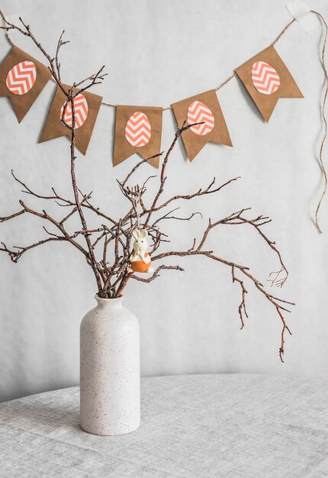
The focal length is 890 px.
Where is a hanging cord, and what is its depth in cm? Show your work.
Location: (136, 202)
Edges: (134, 186), (139, 228)
Size in the image = √((139 - 134)² + (228 - 186)²) = 42 px
Real size ≈ 6.2 cm
Depth = focal length × real size / size in the image = 890 × 6.2 / 42 = 131.4 cm
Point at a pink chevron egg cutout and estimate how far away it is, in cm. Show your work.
Location: (138, 130)
Edges: (137, 146), (139, 111)
Size in the image = √((139 - 137)² + (146 - 111)²) = 35 px
Real size ≈ 6.3 cm
Depth = focal length × real size / size in the image = 890 × 6.3 / 35 = 160.2 cm
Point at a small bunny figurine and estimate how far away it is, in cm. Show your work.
Location: (140, 253)
Edges: (139, 229), (140, 271)
Size in the image = √((140 - 139)² + (271 - 229)²) = 42 px
Real size ≈ 6.0 cm
Depth = focal length × real size / size in the image = 890 × 6.0 / 42 = 127.1 cm
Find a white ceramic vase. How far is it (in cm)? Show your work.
Location: (109, 369)
Edges: (109, 298), (109, 434)
Size in the image = 434 - 298 = 136 px
Real size ≈ 20.2 cm
Depth = focal length × real size / size in the image = 890 × 20.2 / 136 = 132.2 cm
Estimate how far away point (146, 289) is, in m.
1.648
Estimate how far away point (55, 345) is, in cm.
162.4
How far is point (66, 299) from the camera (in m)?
1.617
